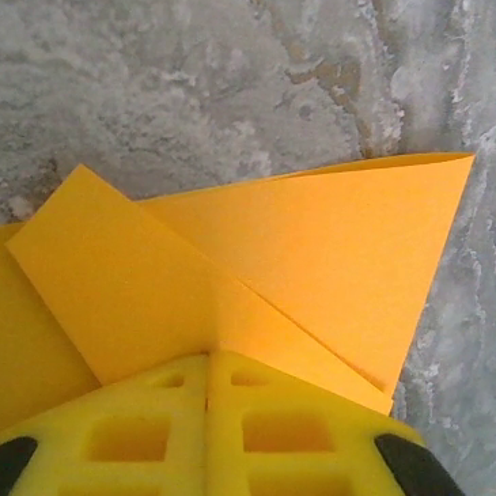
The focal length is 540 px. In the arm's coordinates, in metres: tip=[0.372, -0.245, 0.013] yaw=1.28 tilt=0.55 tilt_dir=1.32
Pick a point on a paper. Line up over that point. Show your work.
Paper: pixel (296, 249)
Where the gripper would land: (201, 381)
Gap right in the picture ≈ 0.017 m
Gap up in the picture ≈ 0.023 m
Picture right, in the arm's axes = (cos(yaw), sin(yaw)) = (cos(1.28), sin(1.28)) = (0.287, 0.958)
Picture up, in the arm's axes = (-sin(yaw), cos(yaw)) = (-0.958, 0.287)
Move = gap right × picture right + gap up × picture up = 0.017 × (0.287, 0.958) + 0.023 × (-0.958, 0.287) = (-0.017, 0.023) m
Target = tip + move = (0.372, -0.245) + (-0.017, 0.023) = (0.355, -0.222) m
Distance to move = √((-0.017)² + 0.023²) = 0.029 m
Lined up to begin with (within 0.02 m)? 0.029 ≥ 0.02, so no
